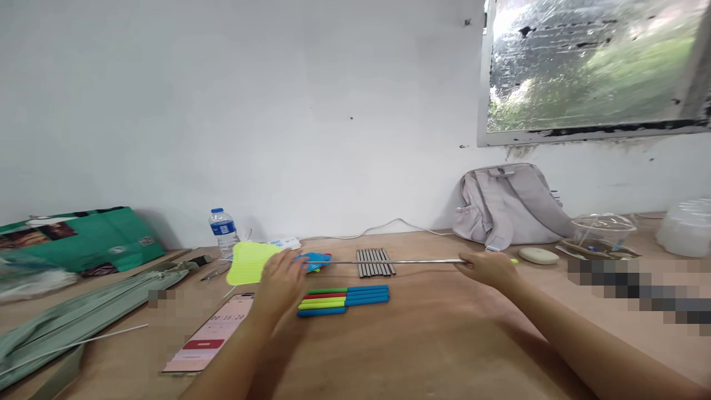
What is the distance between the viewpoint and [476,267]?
1.080 ft

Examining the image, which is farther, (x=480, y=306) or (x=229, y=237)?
(x=229, y=237)

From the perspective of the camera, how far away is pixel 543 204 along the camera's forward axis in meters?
0.581

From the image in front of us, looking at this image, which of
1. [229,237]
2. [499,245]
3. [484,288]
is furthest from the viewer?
[229,237]

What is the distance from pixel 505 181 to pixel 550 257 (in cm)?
34.9

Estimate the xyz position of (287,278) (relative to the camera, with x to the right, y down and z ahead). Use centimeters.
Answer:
(-12.3, 17.1, 29.9)

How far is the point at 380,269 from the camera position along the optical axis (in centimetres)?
48.4

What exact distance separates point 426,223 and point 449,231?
9.5 cm

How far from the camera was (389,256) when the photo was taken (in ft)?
1.820

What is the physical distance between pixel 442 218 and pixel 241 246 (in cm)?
70.4

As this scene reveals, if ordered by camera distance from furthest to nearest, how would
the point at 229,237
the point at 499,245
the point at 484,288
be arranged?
the point at 229,237 > the point at 499,245 > the point at 484,288

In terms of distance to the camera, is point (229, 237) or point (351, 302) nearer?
point (351, 302)

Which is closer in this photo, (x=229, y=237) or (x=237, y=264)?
(x=237, y=264)

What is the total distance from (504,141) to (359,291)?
914 millimetres

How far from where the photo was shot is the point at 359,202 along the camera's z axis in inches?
28.03

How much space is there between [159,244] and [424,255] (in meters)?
1.045

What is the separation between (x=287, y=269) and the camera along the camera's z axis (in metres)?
0.311

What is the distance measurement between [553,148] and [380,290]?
3.152 feet

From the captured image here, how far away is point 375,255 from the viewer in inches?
22.06

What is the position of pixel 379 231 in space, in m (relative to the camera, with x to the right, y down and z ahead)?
(0.080, 0.168, 0.752)

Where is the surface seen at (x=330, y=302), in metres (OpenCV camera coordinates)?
(-0.063, 0.277, 0.370)

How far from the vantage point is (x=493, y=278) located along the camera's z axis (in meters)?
0.313

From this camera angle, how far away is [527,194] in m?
0.602
